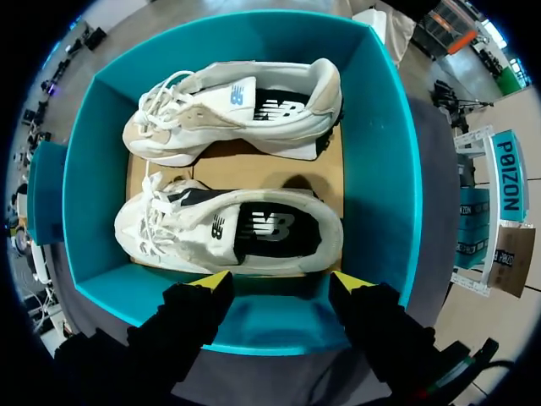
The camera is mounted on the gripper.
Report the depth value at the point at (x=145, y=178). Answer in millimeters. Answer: Around 135 millimeters.
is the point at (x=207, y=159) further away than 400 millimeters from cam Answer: no
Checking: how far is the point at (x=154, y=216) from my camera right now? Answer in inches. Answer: Its depth is about 5.4 inches.
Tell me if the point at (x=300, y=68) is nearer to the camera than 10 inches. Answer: yes
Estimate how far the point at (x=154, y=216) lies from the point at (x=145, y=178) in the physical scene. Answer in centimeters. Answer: It comes to 3.9 centimeters.
